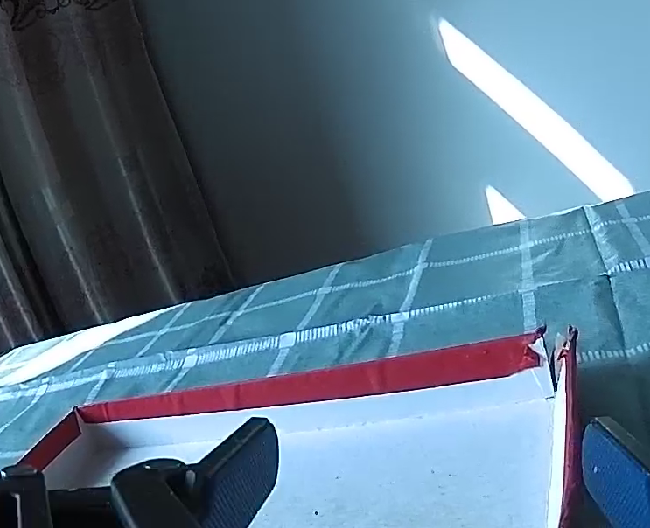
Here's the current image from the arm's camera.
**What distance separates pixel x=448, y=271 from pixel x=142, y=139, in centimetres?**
Looks like 101.0 cm.

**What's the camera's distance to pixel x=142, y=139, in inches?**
It's about 53.4 in away.

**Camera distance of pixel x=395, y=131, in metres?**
It's roughly 1.154 m from the lens.

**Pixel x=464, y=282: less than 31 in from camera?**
Yes.

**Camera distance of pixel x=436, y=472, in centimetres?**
The depth is 28.1 cm.

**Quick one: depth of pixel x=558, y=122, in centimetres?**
Approximately 99.5 cm.

